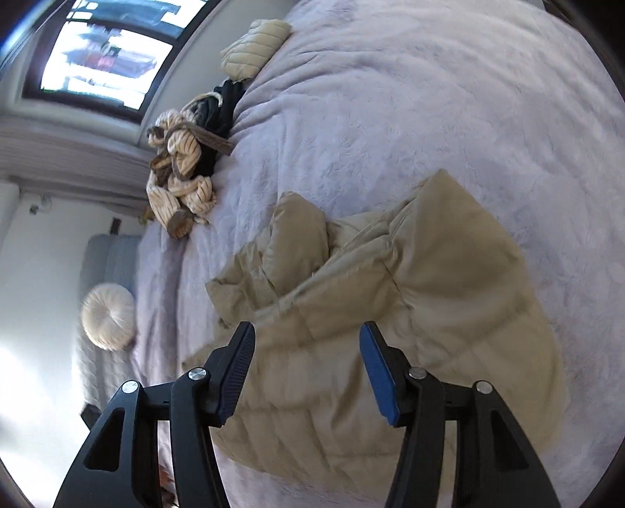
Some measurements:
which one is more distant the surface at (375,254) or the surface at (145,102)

The surface at (145,102)

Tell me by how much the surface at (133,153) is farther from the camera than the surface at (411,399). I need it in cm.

119.3 cm

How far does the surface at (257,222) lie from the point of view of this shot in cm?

43.1 cm

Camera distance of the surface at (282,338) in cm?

23.3 cm

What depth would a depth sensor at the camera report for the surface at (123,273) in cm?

122.5 cm

